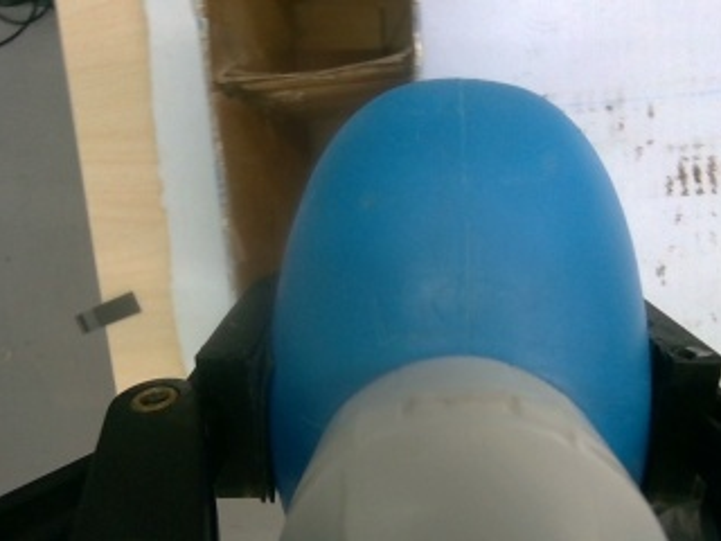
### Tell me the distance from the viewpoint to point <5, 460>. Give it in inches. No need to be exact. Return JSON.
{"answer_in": 50}

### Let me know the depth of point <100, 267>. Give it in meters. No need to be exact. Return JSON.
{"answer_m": 0.47}

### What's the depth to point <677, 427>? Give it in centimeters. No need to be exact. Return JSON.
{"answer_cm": 7}

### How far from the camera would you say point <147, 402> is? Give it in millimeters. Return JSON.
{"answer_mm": 70}

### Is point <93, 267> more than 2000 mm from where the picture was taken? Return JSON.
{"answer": false}

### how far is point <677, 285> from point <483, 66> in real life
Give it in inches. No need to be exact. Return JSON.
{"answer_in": 9}

